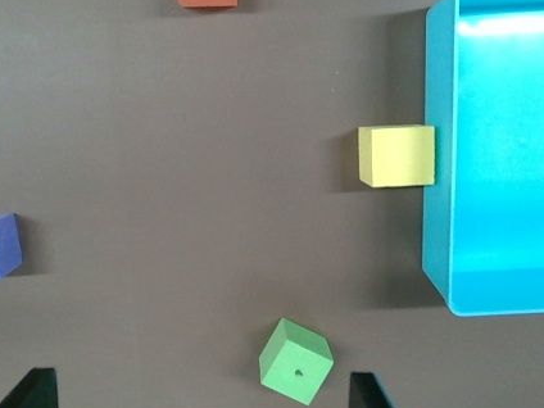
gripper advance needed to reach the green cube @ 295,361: 14.2 in
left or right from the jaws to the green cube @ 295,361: right
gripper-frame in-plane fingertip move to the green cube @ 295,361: right: 2.9 in, down: 6.2 in
